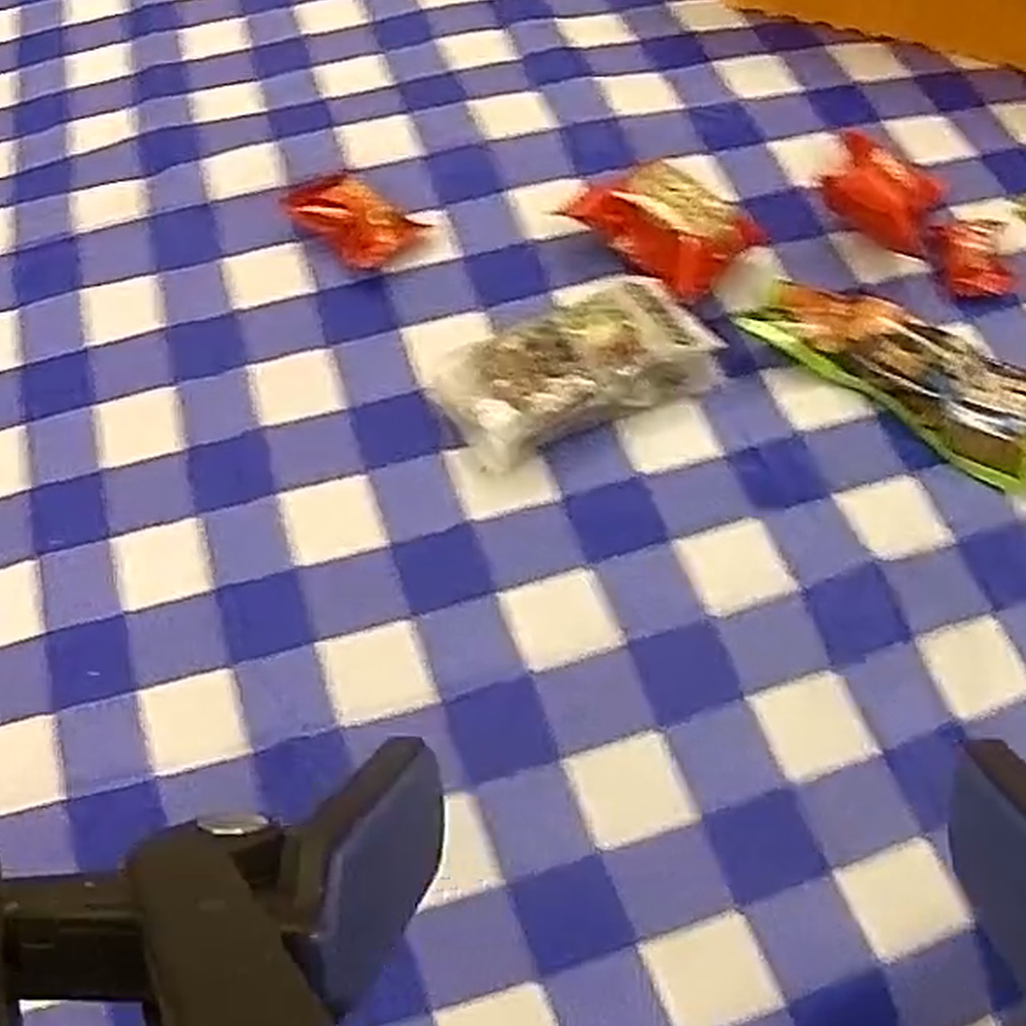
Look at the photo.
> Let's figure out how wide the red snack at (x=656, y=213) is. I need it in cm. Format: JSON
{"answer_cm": 5.1}
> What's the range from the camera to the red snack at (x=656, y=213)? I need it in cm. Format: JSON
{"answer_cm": 44.2}
